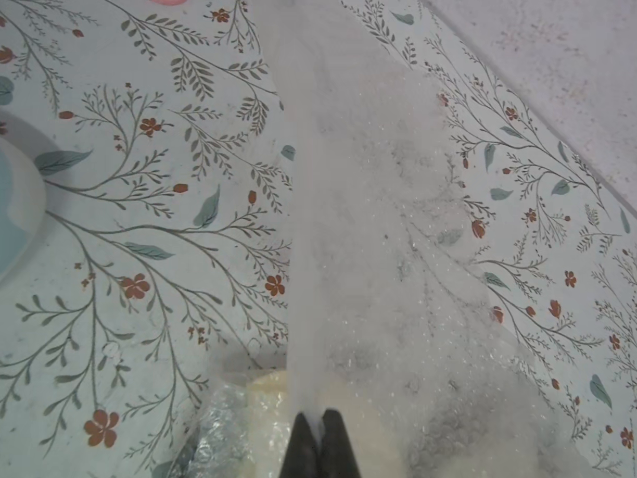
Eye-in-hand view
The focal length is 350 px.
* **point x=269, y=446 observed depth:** 0.215 metres
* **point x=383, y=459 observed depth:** 0.227 metres
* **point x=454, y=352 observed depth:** 0.278 metres
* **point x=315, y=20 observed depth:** 0.316 metres
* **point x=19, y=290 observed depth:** 0.201 metres
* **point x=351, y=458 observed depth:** 0.077 metres
